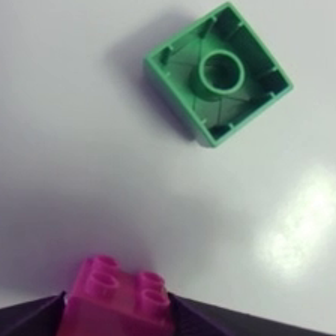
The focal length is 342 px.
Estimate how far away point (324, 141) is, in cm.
10.9
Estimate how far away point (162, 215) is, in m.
0.12
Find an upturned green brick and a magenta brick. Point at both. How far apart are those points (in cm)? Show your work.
Upturned green brick: pixel (219, 72), depth ≈ 9.4 cm
Magenta brick: pixel (120, 310), depth ≈ 11.3 cm
Gap across the image ≈ 8.1 cm
Depth gap = 11.3 - 9.4 = 1.9 cm
Distance = √(gap across the image² + depth gap²) = √(8.1² + 1.9²) = 8.3 cm
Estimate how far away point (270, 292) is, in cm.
12.1
